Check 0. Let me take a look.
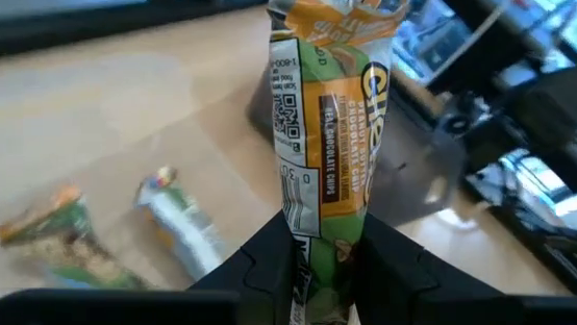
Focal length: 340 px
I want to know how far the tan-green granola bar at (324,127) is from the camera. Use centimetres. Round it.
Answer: 8 cm
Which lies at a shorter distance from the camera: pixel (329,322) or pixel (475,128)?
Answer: Pixel (329,322)
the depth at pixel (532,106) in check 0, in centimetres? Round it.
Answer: 41 cm
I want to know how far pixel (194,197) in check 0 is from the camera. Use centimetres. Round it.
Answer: 25 cm
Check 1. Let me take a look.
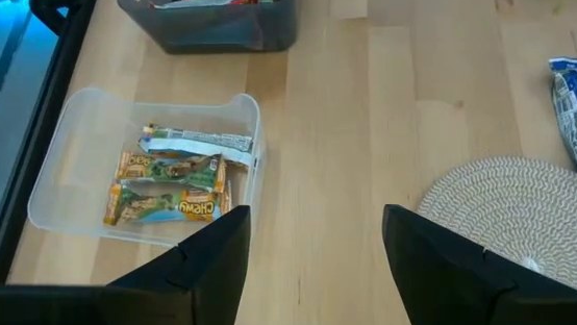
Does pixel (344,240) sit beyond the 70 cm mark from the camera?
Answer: No
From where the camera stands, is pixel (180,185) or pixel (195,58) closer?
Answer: Pixel (180,185)
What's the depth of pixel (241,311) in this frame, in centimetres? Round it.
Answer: 31 cm
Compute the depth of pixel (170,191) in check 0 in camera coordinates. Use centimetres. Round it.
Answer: 21 cm
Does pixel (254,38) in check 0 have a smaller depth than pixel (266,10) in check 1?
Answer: No
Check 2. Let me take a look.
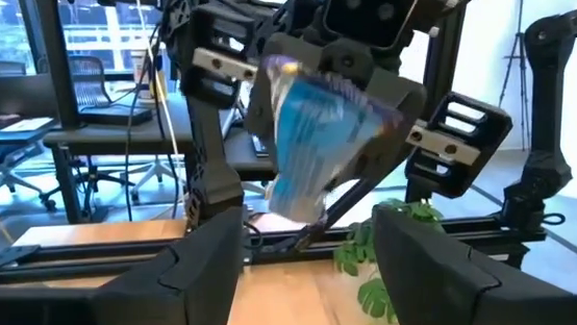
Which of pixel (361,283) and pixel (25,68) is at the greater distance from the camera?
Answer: Pixel (25,68)
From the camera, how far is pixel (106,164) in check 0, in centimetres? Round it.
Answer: 23 cm
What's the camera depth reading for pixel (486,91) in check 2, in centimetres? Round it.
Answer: 334 cm
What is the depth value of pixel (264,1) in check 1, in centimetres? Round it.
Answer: 40 cm
